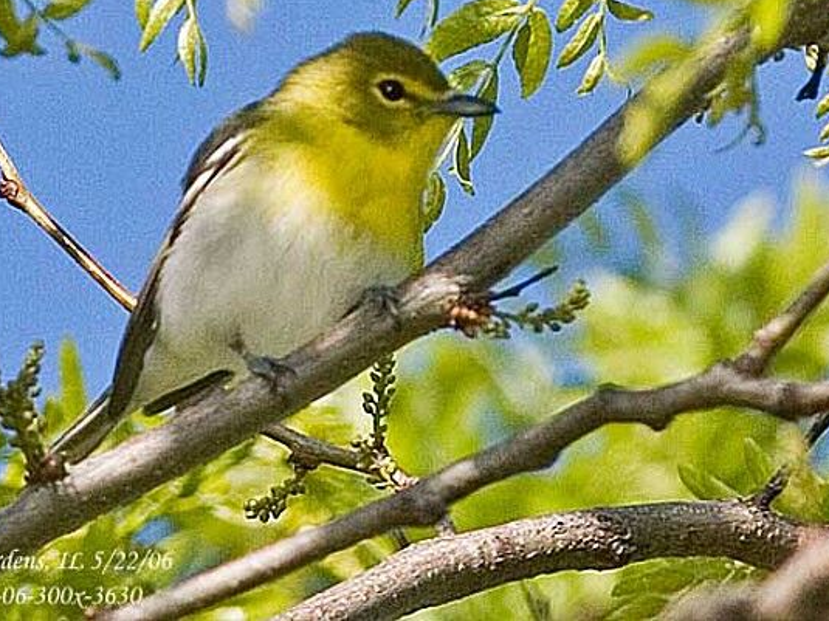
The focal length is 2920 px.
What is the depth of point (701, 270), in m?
0.79
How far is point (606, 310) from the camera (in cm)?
77.5
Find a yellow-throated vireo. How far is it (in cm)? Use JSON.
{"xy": [285, 225], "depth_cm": 74.1}
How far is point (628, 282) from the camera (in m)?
0.79
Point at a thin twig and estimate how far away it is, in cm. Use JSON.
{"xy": [87, 262], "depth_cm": 63.2}
